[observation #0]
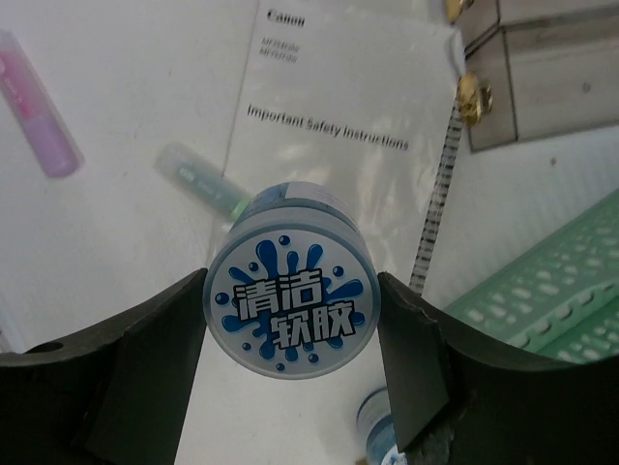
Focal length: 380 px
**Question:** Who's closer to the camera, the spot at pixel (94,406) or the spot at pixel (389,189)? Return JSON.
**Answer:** {"estimate": "spot at pixel (94,406)"}

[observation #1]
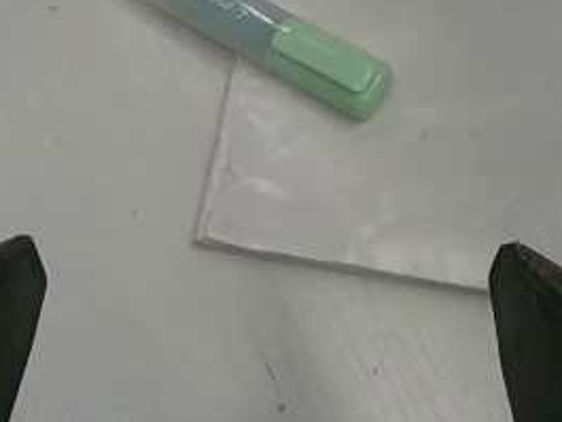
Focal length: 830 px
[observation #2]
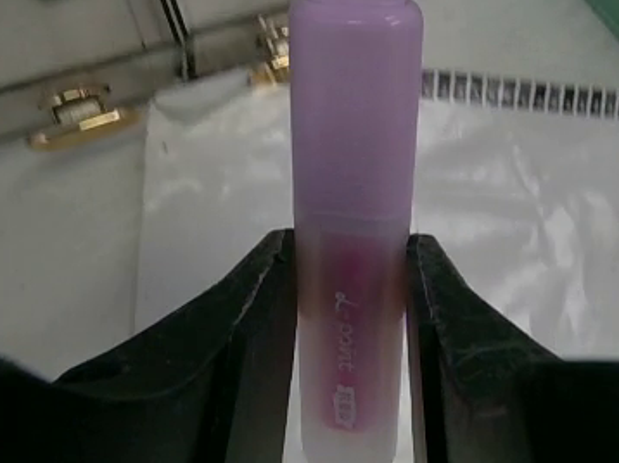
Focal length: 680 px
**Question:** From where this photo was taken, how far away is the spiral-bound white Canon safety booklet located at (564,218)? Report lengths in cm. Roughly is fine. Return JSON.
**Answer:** {"estimate_cm": 30}

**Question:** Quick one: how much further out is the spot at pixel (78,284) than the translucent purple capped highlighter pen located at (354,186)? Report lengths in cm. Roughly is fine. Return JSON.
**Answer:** {"estimate_cm": 15}

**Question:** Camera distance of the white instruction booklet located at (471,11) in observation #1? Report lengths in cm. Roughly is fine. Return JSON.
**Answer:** {"estimate_cm": 33}

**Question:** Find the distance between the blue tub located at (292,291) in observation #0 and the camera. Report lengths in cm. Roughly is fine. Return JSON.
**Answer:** {"estimate_cm": 13}

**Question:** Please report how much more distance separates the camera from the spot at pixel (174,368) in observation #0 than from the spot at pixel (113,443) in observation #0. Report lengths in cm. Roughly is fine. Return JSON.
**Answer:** {"estimate_cm": 3}

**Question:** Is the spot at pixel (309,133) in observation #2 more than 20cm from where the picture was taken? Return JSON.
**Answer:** {"estimate": false}

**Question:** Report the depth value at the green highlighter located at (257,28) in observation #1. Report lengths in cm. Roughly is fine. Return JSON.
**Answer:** {"estimate_cm": 31}

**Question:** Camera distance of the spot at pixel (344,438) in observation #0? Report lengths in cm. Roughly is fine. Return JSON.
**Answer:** {"estimate_cm": 34}

